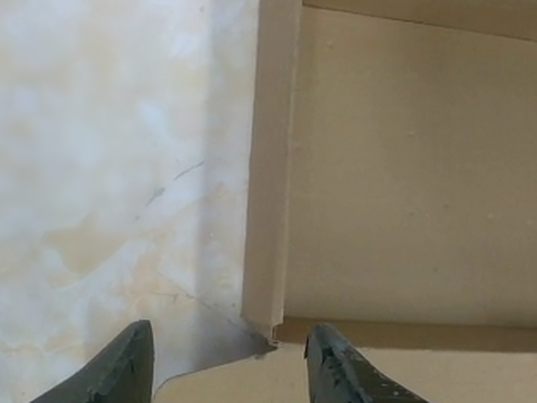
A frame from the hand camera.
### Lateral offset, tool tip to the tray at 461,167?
Right by 13.3 cm

